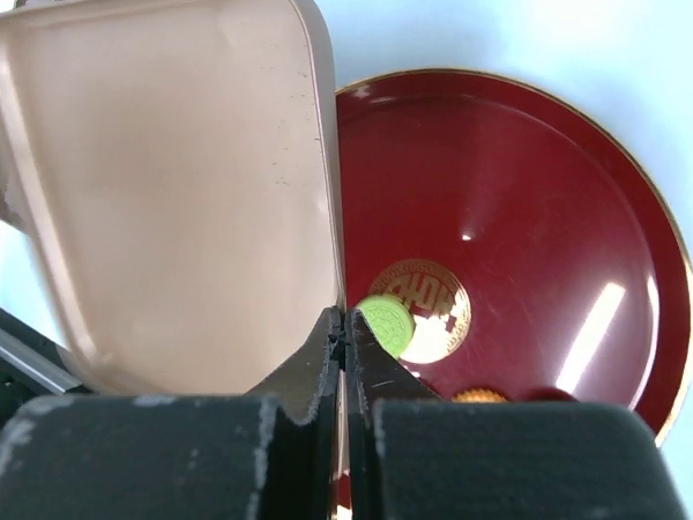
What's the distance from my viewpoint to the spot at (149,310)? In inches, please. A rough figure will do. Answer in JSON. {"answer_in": 9}
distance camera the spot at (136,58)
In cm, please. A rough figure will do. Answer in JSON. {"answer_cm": 17}
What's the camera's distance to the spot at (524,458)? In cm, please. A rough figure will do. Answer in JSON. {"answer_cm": 3}
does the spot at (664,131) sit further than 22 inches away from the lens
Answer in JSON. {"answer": false}
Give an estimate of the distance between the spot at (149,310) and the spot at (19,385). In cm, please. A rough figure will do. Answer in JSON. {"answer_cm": 35}
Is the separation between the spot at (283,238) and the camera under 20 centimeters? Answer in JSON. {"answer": true}
